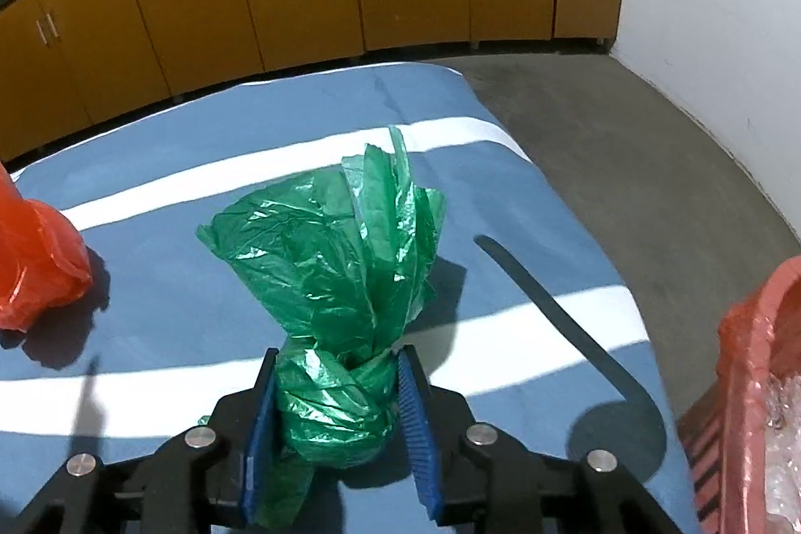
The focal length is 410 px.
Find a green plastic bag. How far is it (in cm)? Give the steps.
Location: (337, 258)
Endpoints: (308, 171), (383, 447)
Apparent span = √((383 − 308)² + (447 − 171)²) = 286 px
Physical span ≈ 7.5 cm
Depth = focal length × physical span / apparent span = 410 × 7.5 / 286 = 10.8 cm
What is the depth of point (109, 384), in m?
0.147
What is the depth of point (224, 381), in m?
0.143
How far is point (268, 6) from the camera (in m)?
1.188
